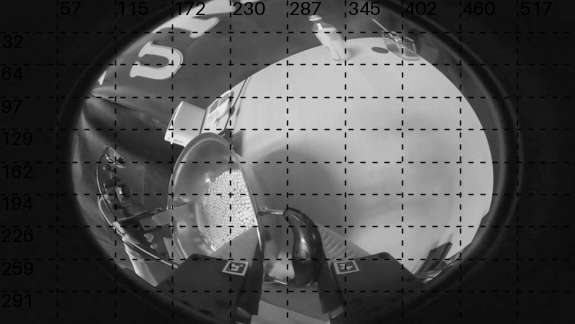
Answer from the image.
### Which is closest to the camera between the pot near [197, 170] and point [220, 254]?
Point [220, 254] sits closer.

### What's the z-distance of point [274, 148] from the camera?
About 0.337 m from the camera.

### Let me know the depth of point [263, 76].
Around 0.446 m.

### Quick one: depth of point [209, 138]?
I'd estimate 0.185 m.

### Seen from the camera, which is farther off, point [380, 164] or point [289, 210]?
The more distant is point [380, 164].

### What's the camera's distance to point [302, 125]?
0.310 m or so.

